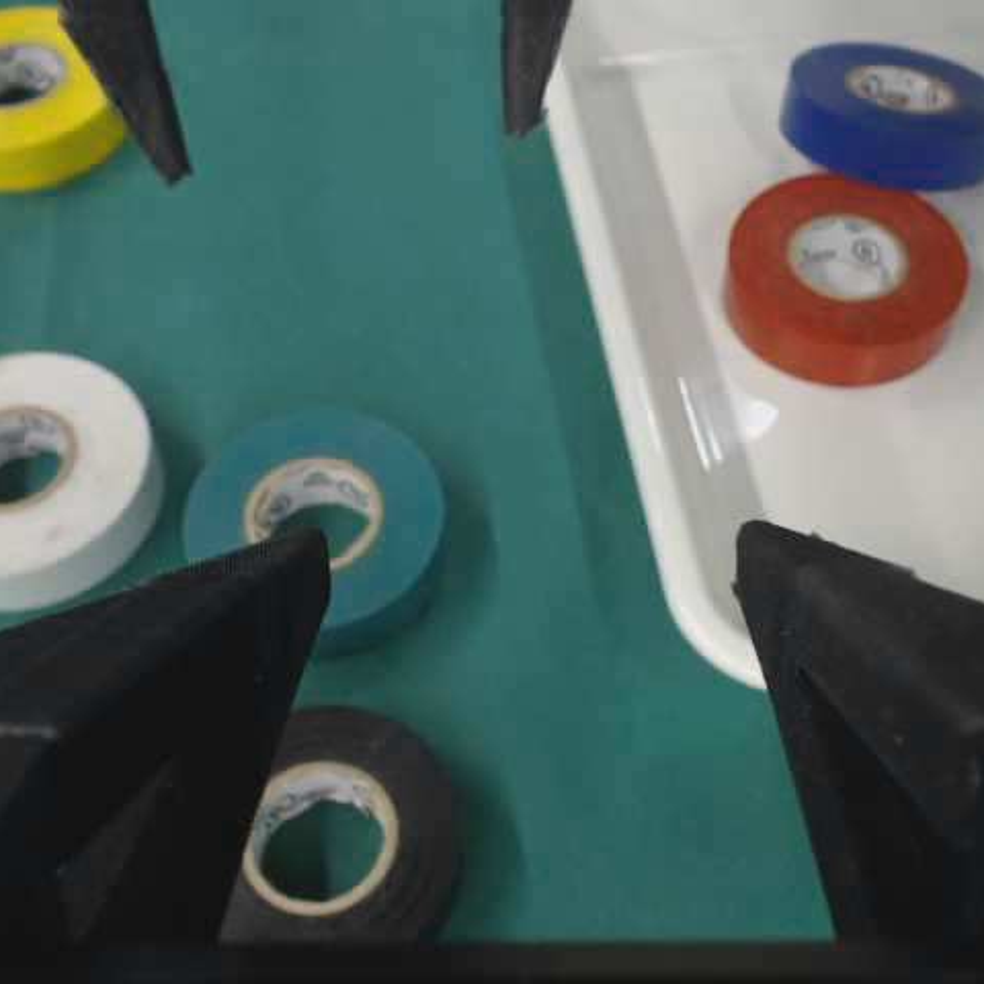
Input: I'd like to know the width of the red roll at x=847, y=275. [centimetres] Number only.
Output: 7
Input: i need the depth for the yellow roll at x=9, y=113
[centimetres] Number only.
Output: 45
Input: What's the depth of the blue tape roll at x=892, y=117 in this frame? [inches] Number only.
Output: 17
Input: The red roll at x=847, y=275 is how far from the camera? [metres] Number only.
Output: 0.42
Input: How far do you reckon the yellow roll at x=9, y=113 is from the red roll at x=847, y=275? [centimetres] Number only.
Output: 28
